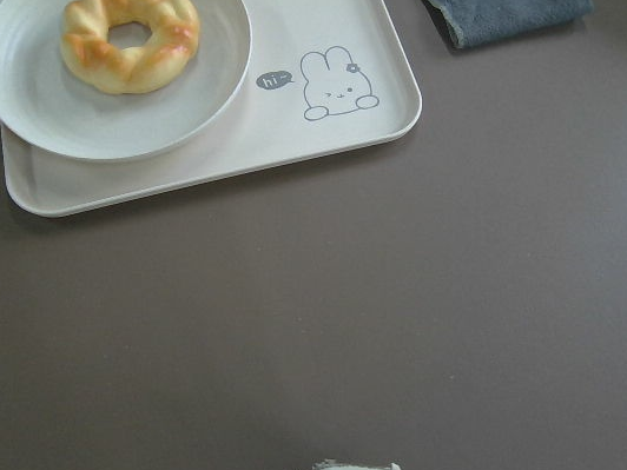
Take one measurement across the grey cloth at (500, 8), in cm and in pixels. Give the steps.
Actual size ≈ 12.5 cm
Endpoints: (439, 8), (592, 8)
Size in pixels = 592 − 439 = 153 px
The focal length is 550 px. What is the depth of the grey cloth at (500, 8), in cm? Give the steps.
Depth = focal length × actual size ÷ size in pixels = 550 × 12.5 ÷ 153 = 44.9 cm
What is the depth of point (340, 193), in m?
0.398
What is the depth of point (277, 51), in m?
0.439
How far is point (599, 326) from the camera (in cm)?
37.0
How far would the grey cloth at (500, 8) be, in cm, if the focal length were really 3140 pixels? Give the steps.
Depth = focal length × actual size ÷ size in pixels = 3140 × 12.5 ÷ 153 = 256.5 cm
